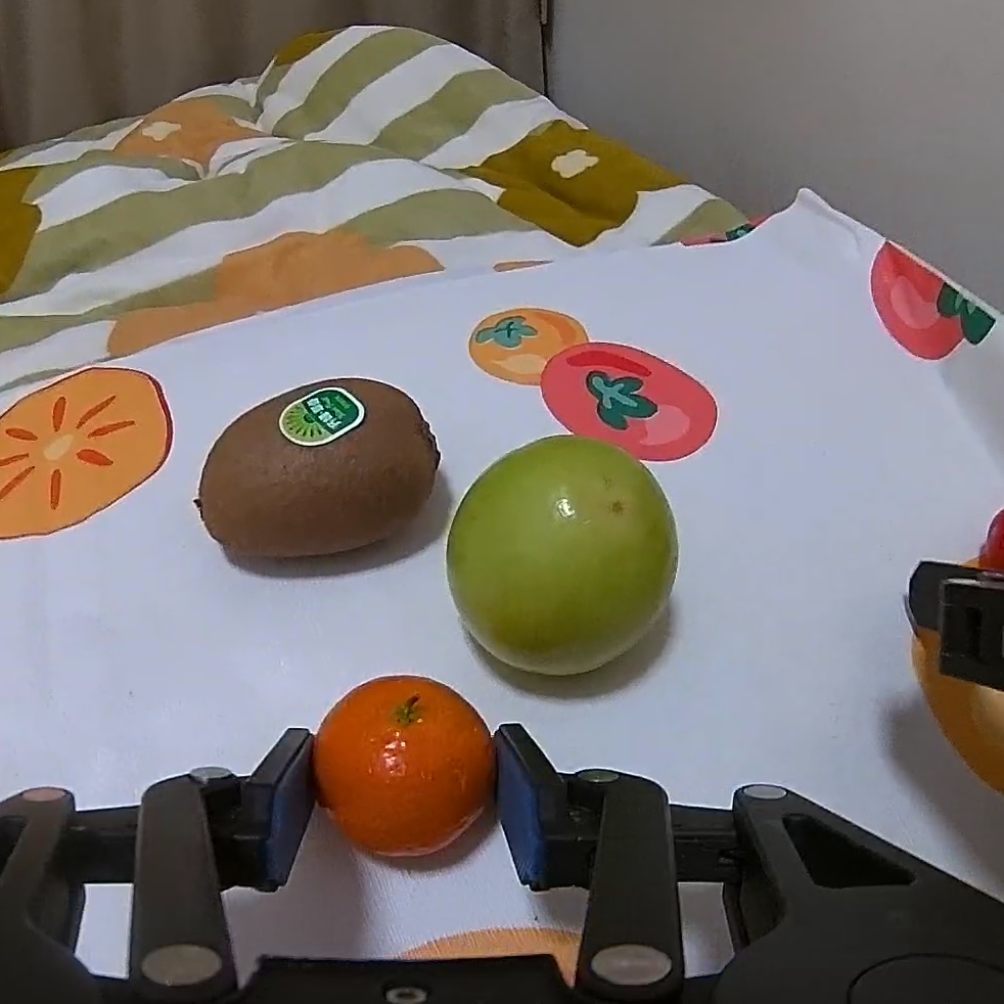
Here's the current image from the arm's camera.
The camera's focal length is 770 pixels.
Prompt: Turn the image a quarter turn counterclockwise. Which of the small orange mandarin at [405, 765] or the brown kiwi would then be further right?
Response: the small orange mandarin

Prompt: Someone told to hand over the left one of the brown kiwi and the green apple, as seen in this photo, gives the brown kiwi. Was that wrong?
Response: no

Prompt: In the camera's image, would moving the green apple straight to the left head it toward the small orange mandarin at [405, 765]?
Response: yes

